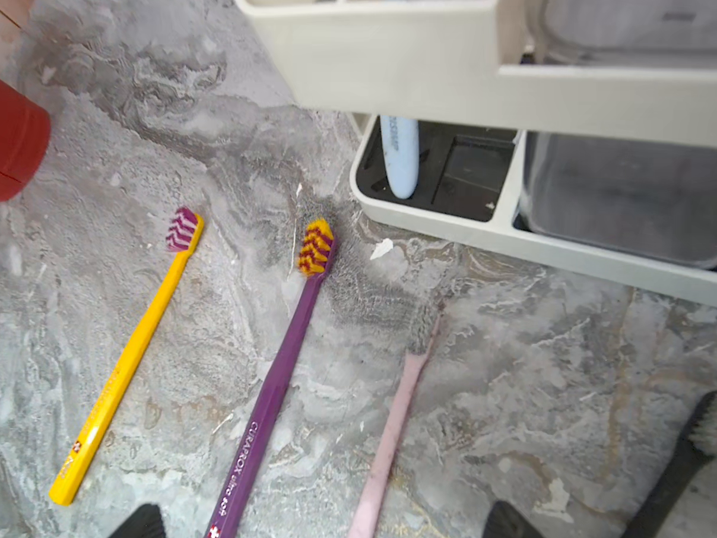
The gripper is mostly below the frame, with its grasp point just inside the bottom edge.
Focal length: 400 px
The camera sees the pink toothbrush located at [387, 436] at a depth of 17.0cm.
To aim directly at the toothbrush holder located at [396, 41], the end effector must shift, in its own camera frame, up.
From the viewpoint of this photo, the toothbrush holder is 9.2cm away.
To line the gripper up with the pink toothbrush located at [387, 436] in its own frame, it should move 2.5cm to the right and 3.6cm down.
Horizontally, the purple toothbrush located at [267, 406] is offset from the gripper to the left.
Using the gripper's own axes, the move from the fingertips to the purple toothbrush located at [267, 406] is 3.0cm to the left, 4.2cm down and 8.9cm forward.
